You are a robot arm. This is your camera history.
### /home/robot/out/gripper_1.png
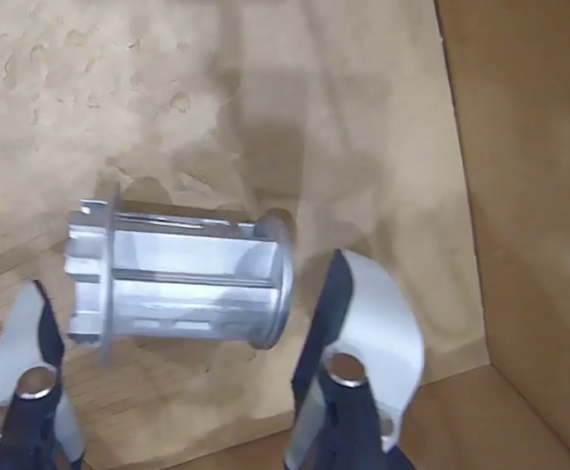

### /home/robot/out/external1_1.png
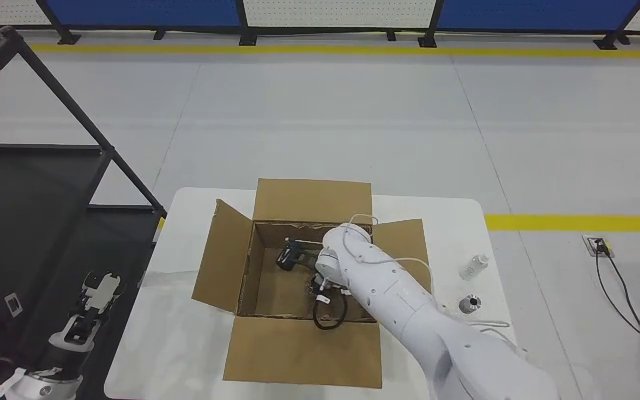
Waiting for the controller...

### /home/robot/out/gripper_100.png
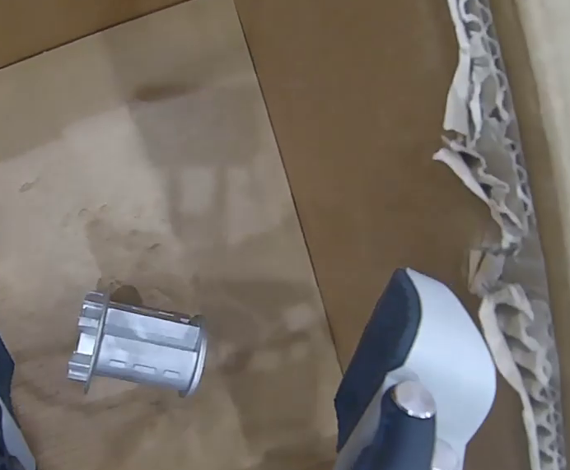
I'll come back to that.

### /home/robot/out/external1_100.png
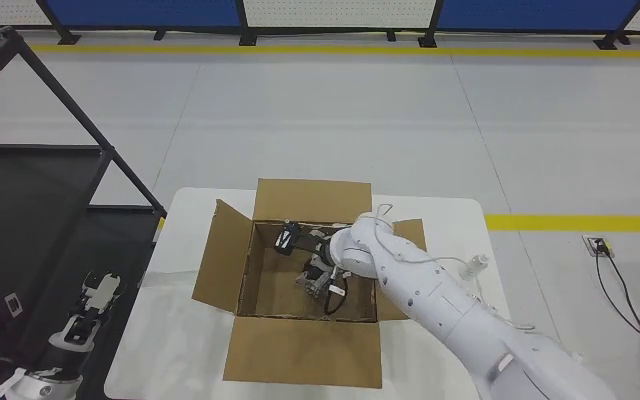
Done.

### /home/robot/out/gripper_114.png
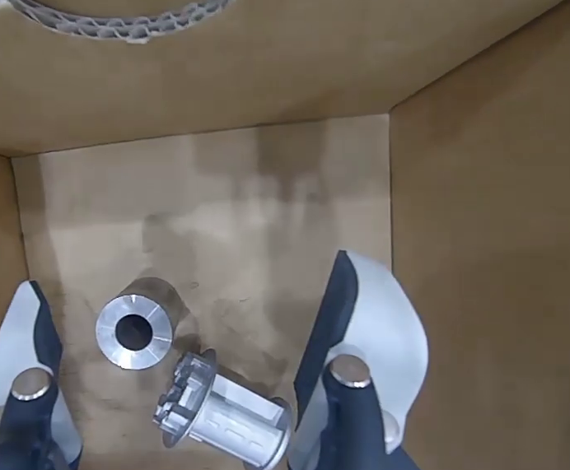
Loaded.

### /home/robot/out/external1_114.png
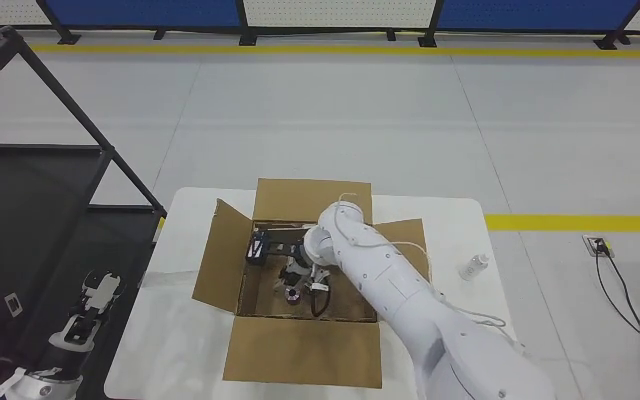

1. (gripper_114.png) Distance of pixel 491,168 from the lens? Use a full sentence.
The distance from the camera to pixel 491,168 comes out to 0.150 meters.
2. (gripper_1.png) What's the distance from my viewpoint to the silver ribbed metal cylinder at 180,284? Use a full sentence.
The silver ribbed metal cylinder at 180,284 has a depth from the camera of 0.111 meters.
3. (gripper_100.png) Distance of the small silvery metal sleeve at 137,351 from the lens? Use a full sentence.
Judging by eye, the small silvery metal sleeve at 137,351 is 0.181 meters from the camera.
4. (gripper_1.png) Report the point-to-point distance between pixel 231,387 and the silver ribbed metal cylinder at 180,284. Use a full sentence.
The Euclidean distance from pixel 231,387 to the silver ribbed metal cylinder at 180,284 measures 0.101 meters.
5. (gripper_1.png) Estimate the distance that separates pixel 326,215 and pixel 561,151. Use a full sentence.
The straight-line distance between pixel 326,215 and pixel 561,151 is 0.073 meters.
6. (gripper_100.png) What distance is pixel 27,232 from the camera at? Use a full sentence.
Pixel 27,232 is at a depth of 0.199 meters.
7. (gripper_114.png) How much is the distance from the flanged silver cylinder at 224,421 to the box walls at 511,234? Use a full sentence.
The distance separating the flanged silver cylinder at 224,421 and the box walls at 511,234 is roughly 0.153 meters.
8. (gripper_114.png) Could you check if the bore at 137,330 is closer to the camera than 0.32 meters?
yes
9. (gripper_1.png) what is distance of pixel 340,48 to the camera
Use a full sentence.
Pixel 340,48 is at a depth of 0.131 meters.
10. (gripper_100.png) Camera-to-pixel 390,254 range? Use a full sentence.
The camera depth at pixel 390,254 is 0.148 meters.
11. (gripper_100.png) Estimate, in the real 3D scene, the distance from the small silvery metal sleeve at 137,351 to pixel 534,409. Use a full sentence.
distance from the small silvery metal sleeve at 137,351 to pixel 534,409 is roughly 0.153 meters
